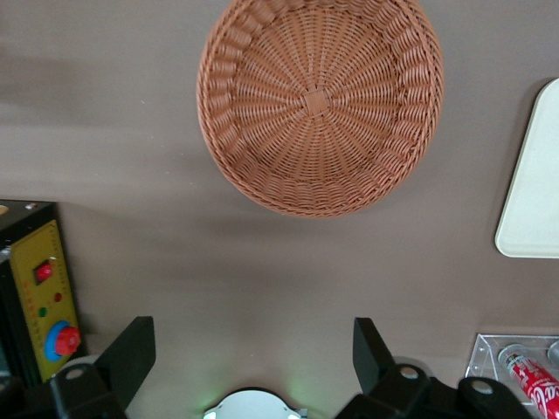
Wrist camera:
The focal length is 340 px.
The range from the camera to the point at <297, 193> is forty-seven centimetres.
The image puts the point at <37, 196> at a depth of fifty centimetres.
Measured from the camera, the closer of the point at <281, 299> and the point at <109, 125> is the point at <109, 125>.
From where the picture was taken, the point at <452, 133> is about forty-seven centimetres away.
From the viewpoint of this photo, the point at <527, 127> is forty-seven centimetres away.
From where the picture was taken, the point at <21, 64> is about forty-four centimetres away.
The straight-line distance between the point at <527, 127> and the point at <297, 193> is thirty-three centimetres.
